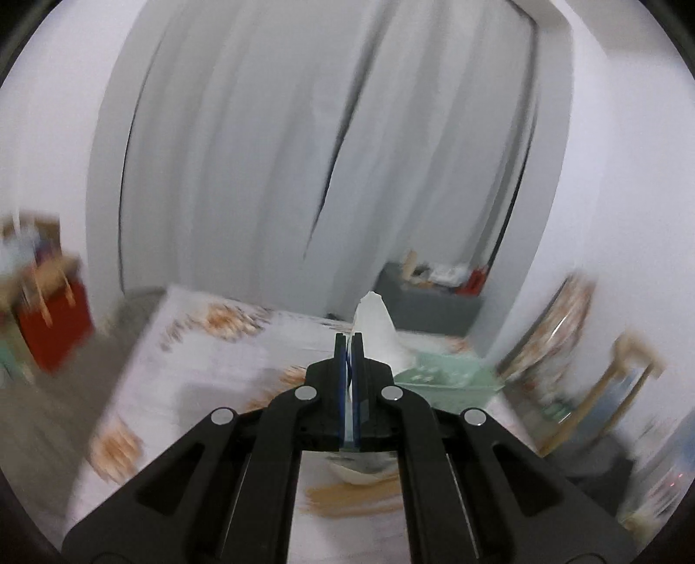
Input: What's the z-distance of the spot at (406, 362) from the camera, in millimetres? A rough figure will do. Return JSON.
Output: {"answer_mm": 167}
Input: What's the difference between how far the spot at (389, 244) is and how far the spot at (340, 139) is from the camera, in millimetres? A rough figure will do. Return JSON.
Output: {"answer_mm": 271}
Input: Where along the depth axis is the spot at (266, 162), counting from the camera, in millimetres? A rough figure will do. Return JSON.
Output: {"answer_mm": 1032}
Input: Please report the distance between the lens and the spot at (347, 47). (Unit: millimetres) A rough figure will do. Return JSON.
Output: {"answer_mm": 854}
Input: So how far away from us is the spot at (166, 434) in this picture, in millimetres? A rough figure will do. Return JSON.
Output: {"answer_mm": 223}
